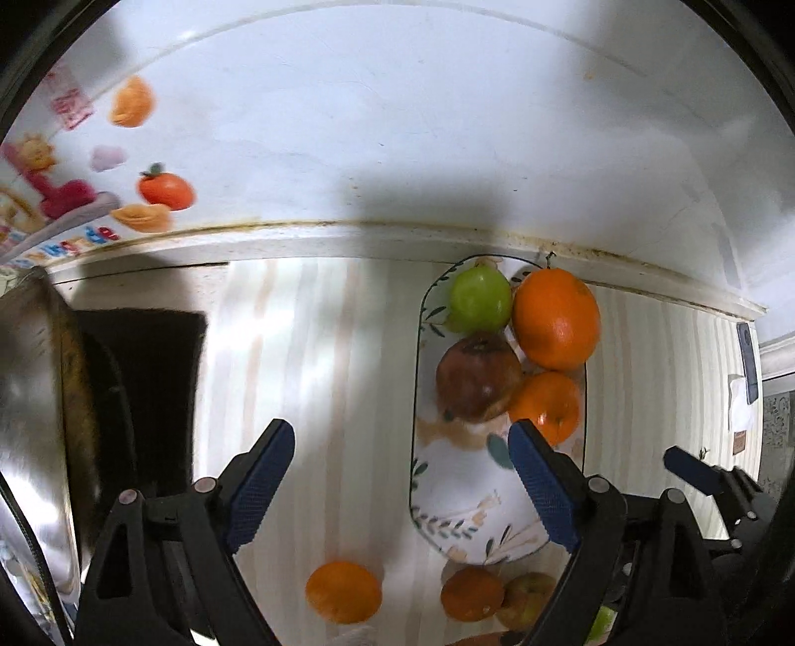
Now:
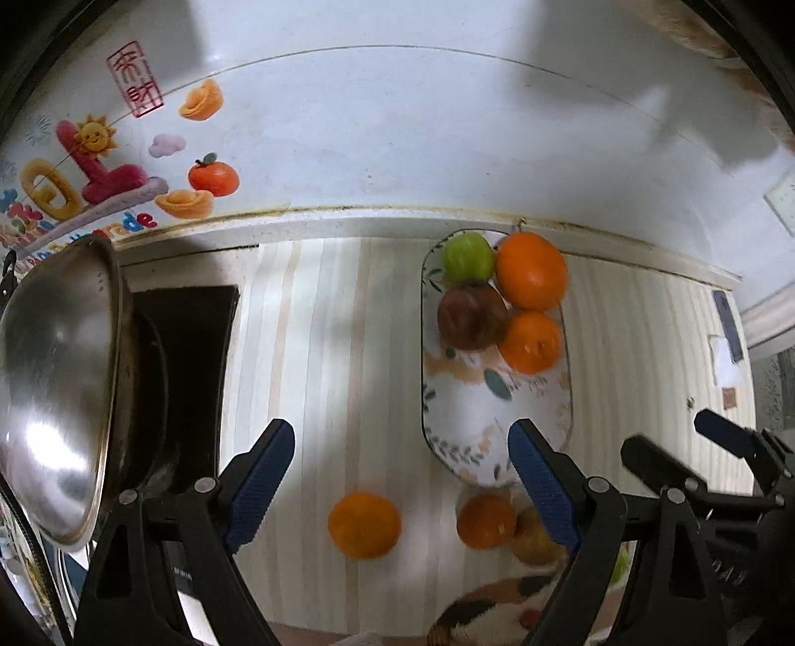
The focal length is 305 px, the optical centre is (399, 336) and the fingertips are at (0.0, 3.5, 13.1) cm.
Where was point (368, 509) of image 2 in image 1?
[347, 583]
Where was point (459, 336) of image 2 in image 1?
[461, 408]
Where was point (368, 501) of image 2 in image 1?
[348, 570]
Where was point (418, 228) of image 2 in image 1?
[418, 251]
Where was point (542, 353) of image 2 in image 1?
[558, 425]
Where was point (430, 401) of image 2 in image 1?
[420, 476]
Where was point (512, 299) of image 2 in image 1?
[530, 354]
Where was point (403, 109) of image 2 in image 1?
[397, 97]
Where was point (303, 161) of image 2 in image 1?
[268, 167]
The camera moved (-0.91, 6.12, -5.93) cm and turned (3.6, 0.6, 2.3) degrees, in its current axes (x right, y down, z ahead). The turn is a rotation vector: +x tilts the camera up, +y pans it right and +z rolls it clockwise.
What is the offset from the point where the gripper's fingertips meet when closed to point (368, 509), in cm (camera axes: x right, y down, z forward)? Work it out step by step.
Match in image 1: (347, 583)
Lens distortion: too large to triangulate
Estimated depth ≈ 22.3 cm
Right of the camera ≈ -2.6 cm
Down from the camera ≈ 14.3 cm
From the fingertips = (right, down, depth) − fingertips = (-2.6, 14.3, 22.3) − (0.0, 3.5, 13.1) = (-2.6, 10.8, 9.2) cm
Would closing now pinch that exact spot? no
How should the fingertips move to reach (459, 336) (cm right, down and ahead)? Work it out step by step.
Match in image 1: (461, 408)
Lens distortion: small
With the camera's turn undone = (461, 408) rotated by (-3.6, -0.6, -2.3) degrees = (462, 426)
Parallax in y = 426 − 336 = 90 px
Pixels from centre = 426 − 336 = 90 px
Depth = (focal length × move down − pixels from centre × move ahead) ÷ parallax = (305 × 6.12 − 90 × (-5.93)) ÷ 90 = (1866.6 − (-533.7)) ÷ 90 = 2400.3 ÷ 90 = 26.7 cm
Right of the camera = (x − centre x) × depth ÷ focal length = (459 − 399) × 26.7 ÷ 305 = 5.3 cm
Down from the camera = (y − centre y) × depth ÷ focal length = (336 − 336) × 26.7 ÷ 305 = 0.0 cm
From the fingertips = (right, down, depth) − fingertips = (5.3, 0.0, 26.7) − (0.0, 3.5, 13.1) = (5.3, -3.5, 13.6) cm
Would closing now pinch that exact spot? no
